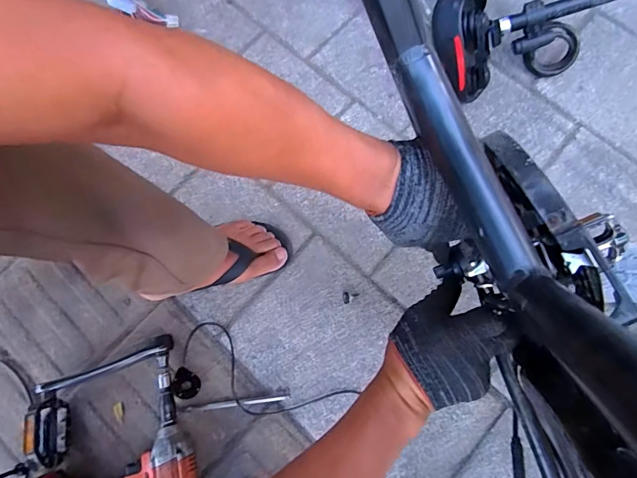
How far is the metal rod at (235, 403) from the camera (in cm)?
66.8
